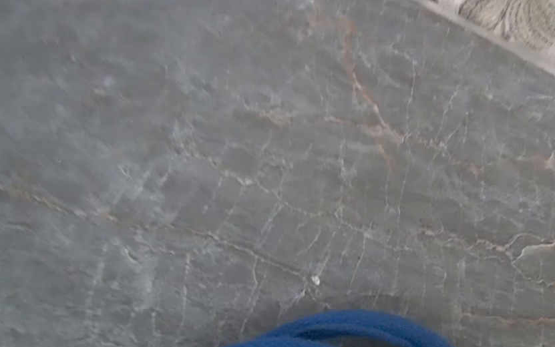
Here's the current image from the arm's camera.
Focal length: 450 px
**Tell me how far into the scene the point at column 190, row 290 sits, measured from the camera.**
Approximately 234 mm

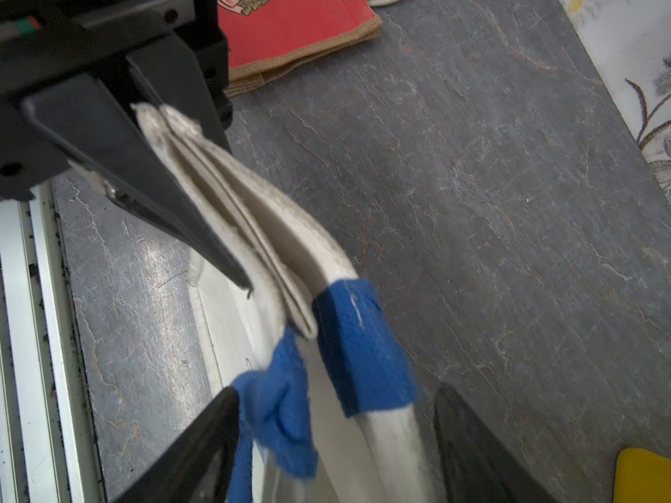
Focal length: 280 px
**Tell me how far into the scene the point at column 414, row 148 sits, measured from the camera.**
Approximately 349 mm

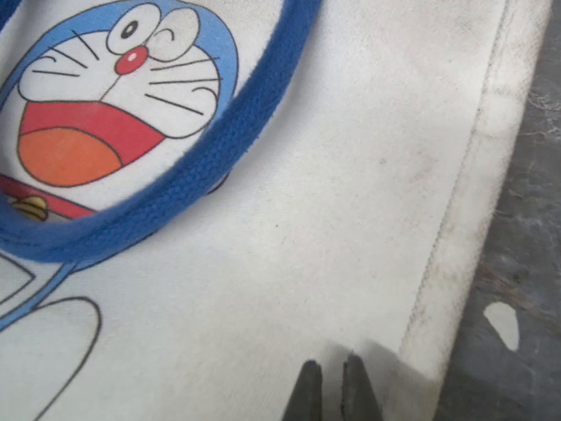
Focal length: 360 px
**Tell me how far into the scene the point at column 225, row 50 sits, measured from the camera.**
Approximately 150 mm

